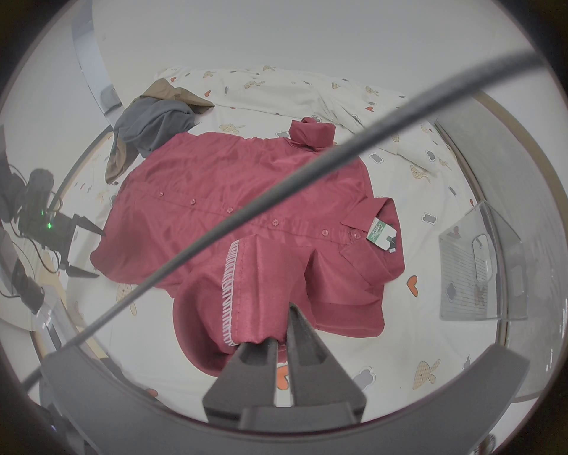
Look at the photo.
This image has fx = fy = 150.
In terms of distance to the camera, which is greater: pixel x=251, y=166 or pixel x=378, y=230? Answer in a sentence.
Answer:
For pixel x=251, y=166 versus pixel x=378, y=230, the deeper object is pixel x=251, y=166.
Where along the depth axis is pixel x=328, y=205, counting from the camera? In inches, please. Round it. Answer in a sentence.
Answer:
The camera is separated from pixel x=328, y=205 by 12 inches.
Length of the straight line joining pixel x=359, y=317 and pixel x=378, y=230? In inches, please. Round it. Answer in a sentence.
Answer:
A string stretched from pixel x=359, y=317 to pixel x=378, y=230 would measure 6 inches.
